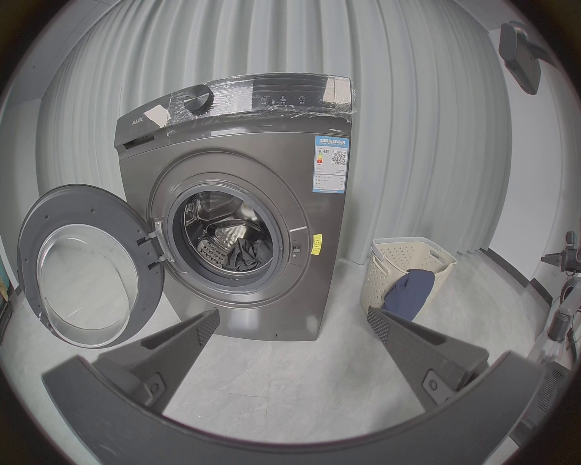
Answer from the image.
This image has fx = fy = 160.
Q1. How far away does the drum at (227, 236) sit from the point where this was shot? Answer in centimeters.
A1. 68.6 cm.

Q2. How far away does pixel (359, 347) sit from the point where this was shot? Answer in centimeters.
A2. 52.8 cm.

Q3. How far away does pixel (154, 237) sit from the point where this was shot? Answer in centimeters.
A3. 34.8 cm.

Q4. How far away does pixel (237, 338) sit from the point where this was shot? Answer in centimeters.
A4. 56.8 cm.

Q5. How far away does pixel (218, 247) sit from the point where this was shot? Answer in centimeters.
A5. 66.7 cm.

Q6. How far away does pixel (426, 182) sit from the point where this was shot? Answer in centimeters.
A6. 78.3 cm.

